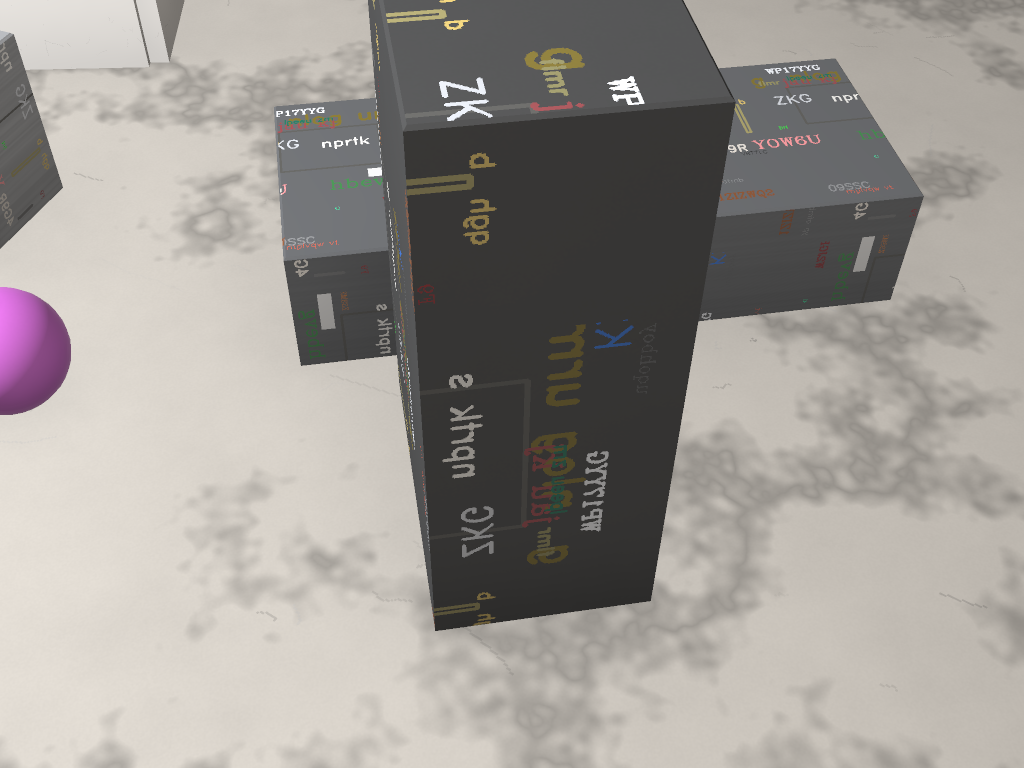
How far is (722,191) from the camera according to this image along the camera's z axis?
0.394 metres

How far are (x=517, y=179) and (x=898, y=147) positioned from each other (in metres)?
0.312

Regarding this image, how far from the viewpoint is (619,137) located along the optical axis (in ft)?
0.732

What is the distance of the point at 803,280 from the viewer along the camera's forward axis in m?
0.413

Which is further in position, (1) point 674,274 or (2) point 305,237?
(2) point 305,237

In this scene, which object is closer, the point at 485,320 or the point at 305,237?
the point at 485,320

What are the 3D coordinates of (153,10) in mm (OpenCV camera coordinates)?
(-150, -156, 510)

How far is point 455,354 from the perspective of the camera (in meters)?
0.257

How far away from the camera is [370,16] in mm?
293

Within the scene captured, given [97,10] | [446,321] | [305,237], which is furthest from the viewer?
[97,10]

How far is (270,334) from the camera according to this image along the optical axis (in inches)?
16.28

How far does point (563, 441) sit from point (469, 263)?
6.2cm

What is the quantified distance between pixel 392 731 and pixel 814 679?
11.3 centimetres

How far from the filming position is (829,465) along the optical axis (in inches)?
14.83

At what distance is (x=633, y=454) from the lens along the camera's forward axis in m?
0.292

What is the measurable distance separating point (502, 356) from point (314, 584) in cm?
11.9

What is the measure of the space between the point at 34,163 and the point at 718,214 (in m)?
0.250

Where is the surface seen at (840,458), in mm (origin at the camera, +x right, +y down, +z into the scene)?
(102, 23, 379)

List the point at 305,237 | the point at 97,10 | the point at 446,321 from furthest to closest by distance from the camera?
the point at 97,10
the point at 305,237
the point at 446,321

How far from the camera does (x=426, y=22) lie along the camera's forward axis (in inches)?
9.36

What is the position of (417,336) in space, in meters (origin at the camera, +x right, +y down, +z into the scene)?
(-0.020, -0.010, 0.251)

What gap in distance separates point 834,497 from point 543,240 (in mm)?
171

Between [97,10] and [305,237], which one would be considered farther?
[97,10]
